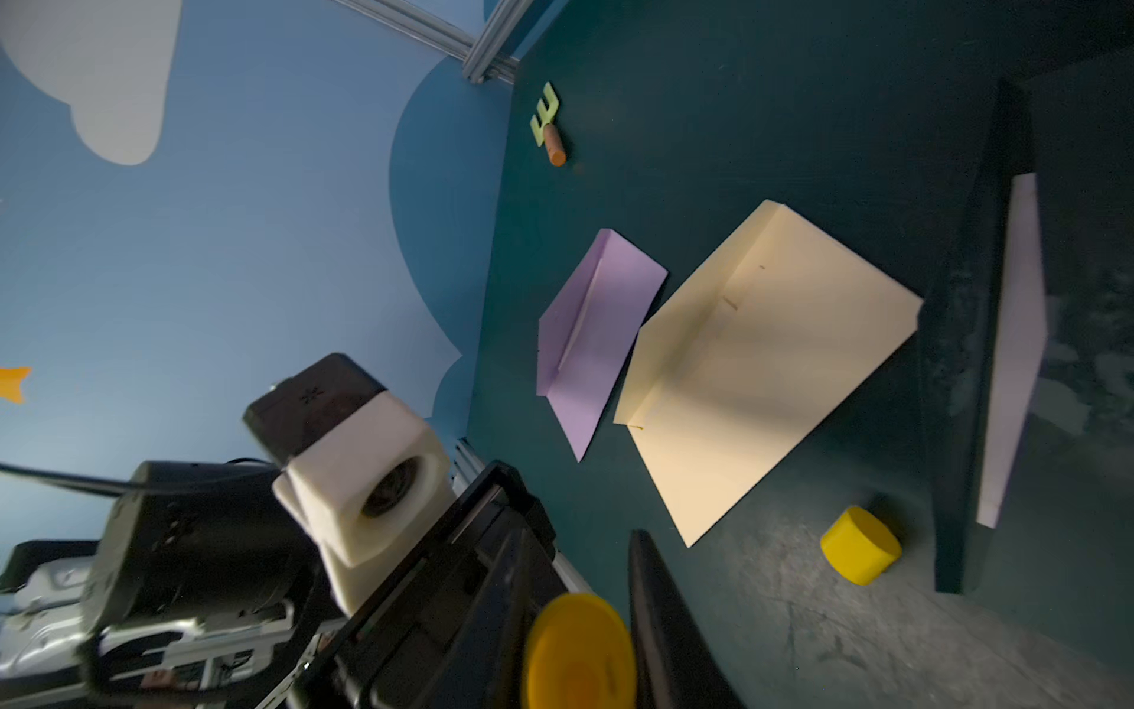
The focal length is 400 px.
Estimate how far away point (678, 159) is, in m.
0.36
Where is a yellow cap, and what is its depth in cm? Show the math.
Location: (860, 545)
Edge pixels: (836, 570), (882, 523)
Size in the image = sqrt((882 - 836)^2 + (570 - 523)^2) = 66 px
True size: about 3.2 cm
Depth = focal length * true size / size in the image = 400 * 3.2 / 66 = 19.4 cm
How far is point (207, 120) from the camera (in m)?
0.58
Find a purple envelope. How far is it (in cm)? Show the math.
Location: (592, 318)
Edge pixels: (552, 408), (628, 241)
Size in the image = sqrt((628 - 552)^2 + (408 - 241)^2) = 183 px
True size: about 21.0 cm
Depth = focal length * true size / size in the image = 400 * 21.0 / 183 = 45.9 cm
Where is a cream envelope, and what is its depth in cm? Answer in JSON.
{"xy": [785, 318], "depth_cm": 26.1}
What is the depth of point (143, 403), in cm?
56.9
